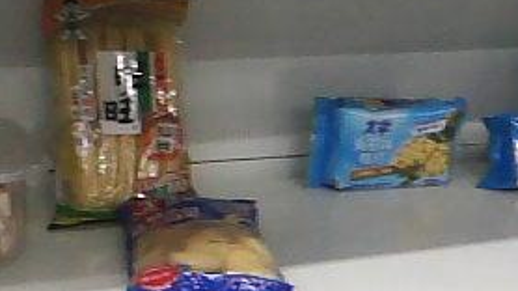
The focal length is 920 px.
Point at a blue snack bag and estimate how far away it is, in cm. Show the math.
Position in the image: (373, 142)
Opposite edges: (314, 142), (456, 144)
Size in pixels = sqrt((456 - 314)^2 + (144 - 142)^2) = 142 px
Physical size: about 14.1 cm
Distance = focal length * physical size / size in pixels = 920 * 14.1 / 142 = 91.4 cm
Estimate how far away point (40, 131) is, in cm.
83.0
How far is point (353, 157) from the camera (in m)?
0.874
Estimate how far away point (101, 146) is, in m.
0.776
